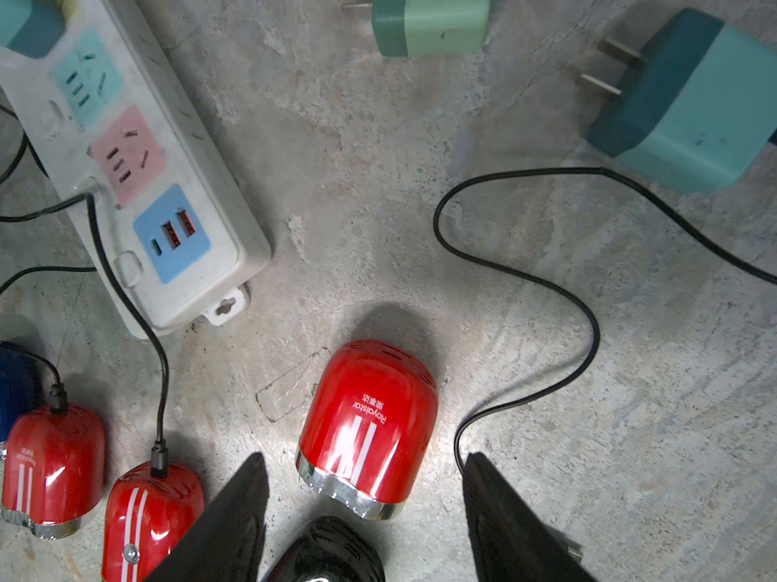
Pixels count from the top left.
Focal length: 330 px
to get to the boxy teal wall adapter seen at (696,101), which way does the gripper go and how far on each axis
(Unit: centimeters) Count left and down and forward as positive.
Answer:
(-11.3, -9.0, +6.4)
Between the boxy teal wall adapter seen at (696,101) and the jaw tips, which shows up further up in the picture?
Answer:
the boxy teal wall adapter seen at (696,101)
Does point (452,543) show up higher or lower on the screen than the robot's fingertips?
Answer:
lower
